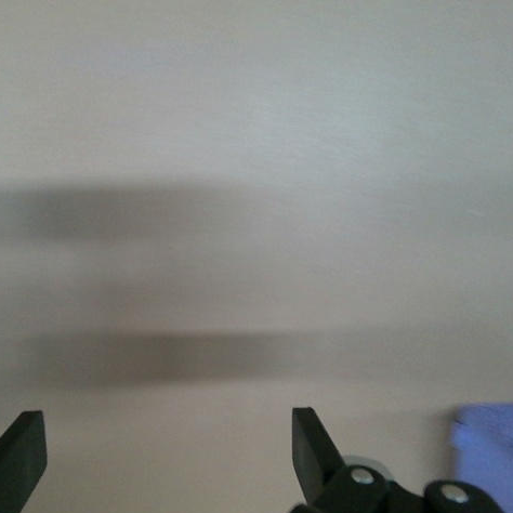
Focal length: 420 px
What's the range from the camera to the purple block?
Roughly 8.5 inches.
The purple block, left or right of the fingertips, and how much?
Right: 6.6 inches.
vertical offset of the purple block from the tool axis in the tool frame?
Down: 1.5 inches.
